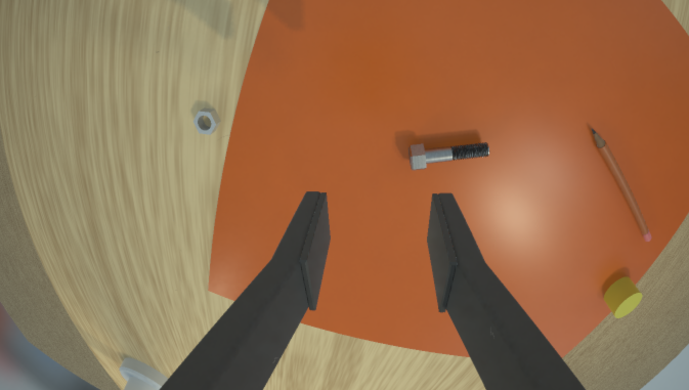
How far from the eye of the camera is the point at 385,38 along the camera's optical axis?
13.7 centimetres

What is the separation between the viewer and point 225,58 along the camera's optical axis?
5.79 inches

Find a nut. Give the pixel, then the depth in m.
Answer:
[201,121], 0.162 m

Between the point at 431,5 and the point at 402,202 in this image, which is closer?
the point at 431,5

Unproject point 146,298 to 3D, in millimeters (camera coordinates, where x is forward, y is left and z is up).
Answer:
(255, 192, -101)

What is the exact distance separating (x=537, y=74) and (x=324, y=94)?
0.376 ft

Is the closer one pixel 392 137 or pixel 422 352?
pixel 392 137

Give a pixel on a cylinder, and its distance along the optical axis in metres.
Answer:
(622,297), 0.194 metres

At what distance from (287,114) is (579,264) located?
24.2cm

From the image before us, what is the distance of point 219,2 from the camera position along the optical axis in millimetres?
132

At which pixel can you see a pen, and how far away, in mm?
(621, 184), 156 mm

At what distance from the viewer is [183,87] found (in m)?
0.156

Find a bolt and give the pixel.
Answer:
(444, 154)

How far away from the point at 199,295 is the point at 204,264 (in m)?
0.041

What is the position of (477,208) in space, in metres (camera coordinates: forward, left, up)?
(0.179, -0.080, -0.009)

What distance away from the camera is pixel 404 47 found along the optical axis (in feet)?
0.454

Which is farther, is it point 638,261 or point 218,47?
point 638,261

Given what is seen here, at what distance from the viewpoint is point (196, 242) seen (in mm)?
210

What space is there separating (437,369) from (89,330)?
1.519ft

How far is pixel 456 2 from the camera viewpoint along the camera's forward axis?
12.4 cm

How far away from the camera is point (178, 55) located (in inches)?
5.77
